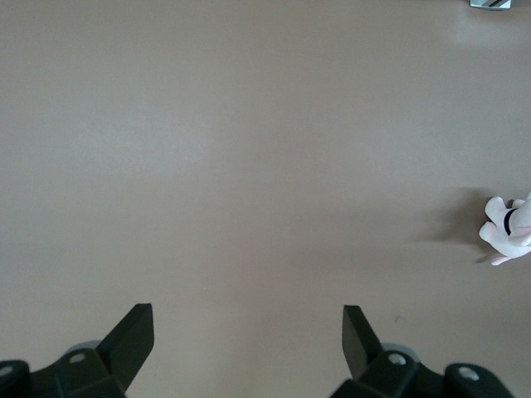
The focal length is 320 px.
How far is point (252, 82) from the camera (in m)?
0.626
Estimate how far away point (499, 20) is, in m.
0.636
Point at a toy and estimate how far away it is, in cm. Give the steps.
Location: (508, 230)
Endpoints: (505, 204), (505, 261)
Size in pixels = 261 − 204 = 57 px
Real size ≈ 11.7 cm
Distance = focal length × real size / size in pixels = 320 × 11.7 / 57 = 65.7 cm
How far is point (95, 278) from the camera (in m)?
0.651
